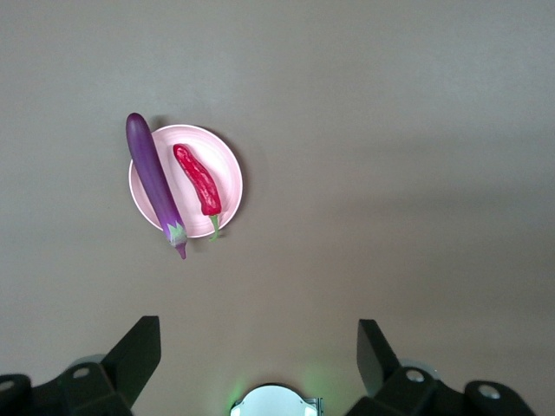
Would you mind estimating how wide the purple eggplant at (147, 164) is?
3.5 cm
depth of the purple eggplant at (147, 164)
52.8 cm
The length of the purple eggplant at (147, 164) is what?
24.3 cm
